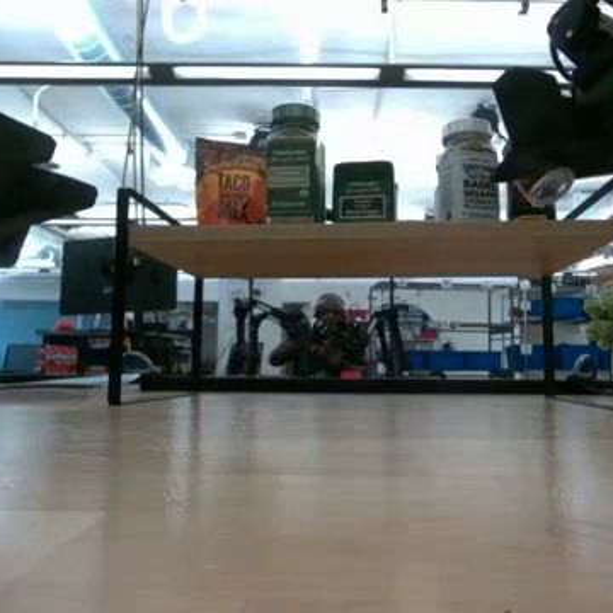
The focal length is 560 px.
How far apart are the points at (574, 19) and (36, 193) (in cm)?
37.2
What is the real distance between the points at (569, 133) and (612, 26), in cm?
10.3
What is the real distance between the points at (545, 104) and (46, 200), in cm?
31.6
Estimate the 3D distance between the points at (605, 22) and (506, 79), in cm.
10.0
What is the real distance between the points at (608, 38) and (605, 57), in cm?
1.6
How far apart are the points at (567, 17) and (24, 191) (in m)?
0.38
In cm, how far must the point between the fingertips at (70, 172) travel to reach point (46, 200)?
3.2
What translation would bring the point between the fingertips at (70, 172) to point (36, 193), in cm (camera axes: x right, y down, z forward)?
-2.9, 0.5, 2.4
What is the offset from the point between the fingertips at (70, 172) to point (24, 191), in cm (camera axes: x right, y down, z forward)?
-3.6, 0.4, 2.5
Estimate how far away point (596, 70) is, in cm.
39.8
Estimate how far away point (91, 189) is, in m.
0.29
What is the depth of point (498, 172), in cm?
48.4
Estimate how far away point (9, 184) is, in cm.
29.8
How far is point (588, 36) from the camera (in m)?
0.39
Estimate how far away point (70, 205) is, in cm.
28.9
